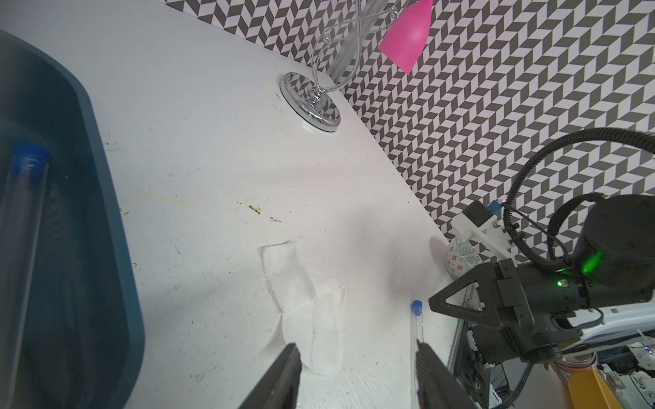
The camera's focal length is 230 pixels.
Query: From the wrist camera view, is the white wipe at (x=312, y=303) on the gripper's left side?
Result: yes
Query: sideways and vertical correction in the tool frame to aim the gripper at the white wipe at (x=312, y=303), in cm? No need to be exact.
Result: 4 centimeters to the left, 11 centimeters down
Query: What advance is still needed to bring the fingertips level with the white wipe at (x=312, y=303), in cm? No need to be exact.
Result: 13 centimeters
